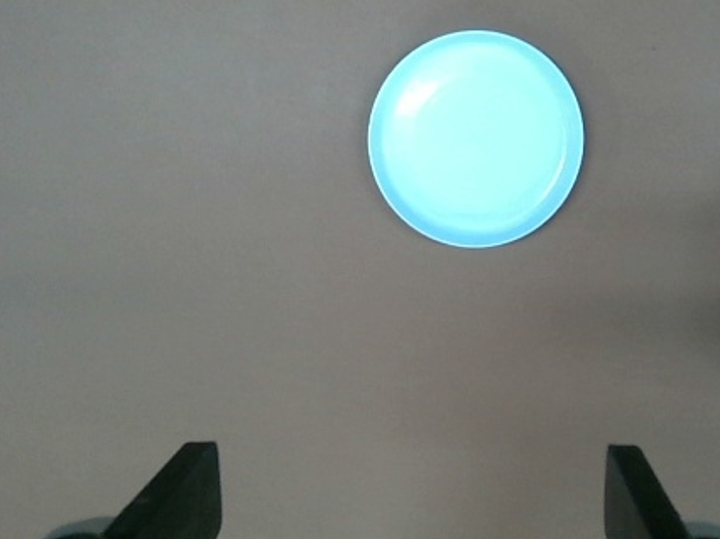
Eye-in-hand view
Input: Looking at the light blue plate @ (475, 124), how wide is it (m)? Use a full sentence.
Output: The light blue plate @ (475, 124) is approximately 0.185 m in width.
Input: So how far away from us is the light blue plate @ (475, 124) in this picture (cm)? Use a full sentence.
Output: In camera coordinates, the light blue plate @ (475, 124) has a depth of 57.4 cm.
